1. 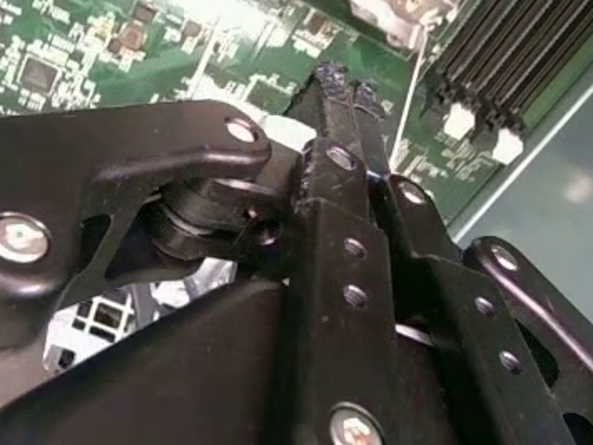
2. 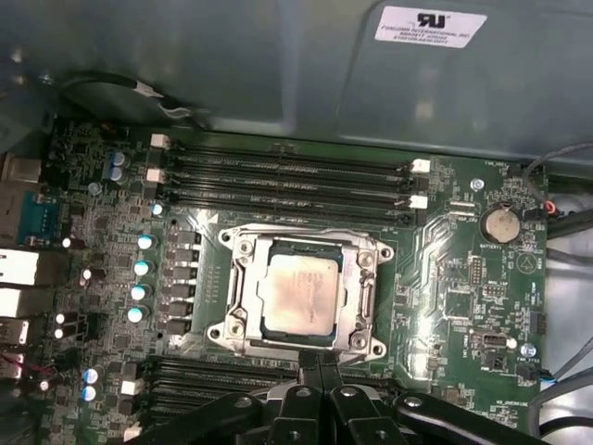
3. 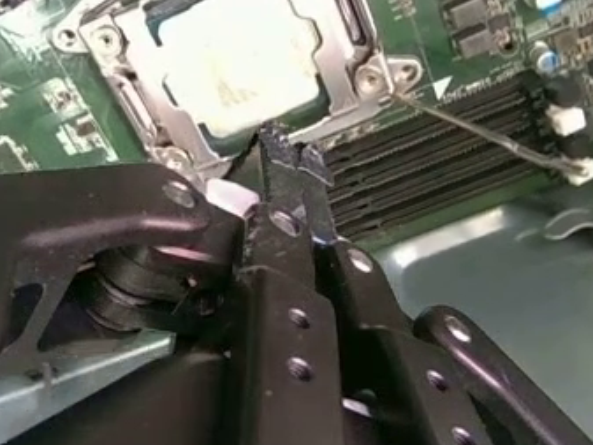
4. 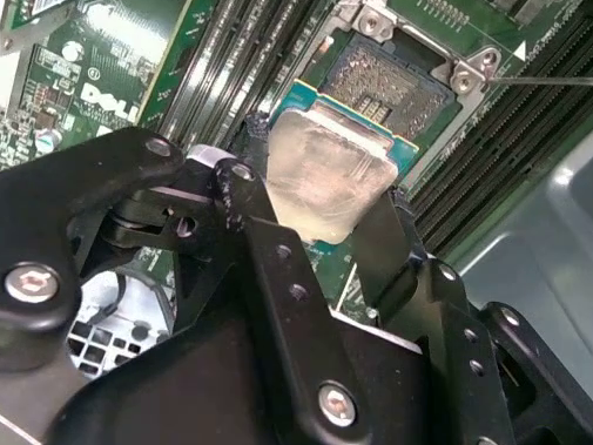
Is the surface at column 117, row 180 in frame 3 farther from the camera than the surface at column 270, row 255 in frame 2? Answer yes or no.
No
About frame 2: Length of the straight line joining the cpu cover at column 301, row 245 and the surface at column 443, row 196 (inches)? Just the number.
3.5
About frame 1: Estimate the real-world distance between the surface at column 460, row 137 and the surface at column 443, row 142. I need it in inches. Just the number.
0.9
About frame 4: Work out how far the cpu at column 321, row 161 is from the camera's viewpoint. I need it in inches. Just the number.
5.6
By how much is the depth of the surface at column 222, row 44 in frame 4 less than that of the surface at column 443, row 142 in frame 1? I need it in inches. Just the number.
2.3
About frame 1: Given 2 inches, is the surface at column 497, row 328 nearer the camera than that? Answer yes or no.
No
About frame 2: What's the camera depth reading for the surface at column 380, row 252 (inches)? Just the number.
8.5
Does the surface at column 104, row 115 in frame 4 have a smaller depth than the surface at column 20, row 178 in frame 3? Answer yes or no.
No
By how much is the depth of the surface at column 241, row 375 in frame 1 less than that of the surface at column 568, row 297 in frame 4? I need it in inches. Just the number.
4.5
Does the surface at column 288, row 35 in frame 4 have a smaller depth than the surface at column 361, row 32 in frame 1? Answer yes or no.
Yes
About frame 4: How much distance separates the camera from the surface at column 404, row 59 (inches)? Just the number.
7.3
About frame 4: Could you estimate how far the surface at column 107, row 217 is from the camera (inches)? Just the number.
3.8
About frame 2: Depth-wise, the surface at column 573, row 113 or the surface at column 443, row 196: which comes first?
surface at column 573, row 113
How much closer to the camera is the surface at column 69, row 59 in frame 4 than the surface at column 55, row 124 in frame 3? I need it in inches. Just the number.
1.7
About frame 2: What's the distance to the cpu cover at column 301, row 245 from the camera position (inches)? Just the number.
8.4
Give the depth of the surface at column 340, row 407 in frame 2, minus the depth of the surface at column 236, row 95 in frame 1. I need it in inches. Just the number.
-5.0
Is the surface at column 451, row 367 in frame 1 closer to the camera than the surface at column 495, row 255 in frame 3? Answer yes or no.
Yes
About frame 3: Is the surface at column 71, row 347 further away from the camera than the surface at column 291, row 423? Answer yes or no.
Yes
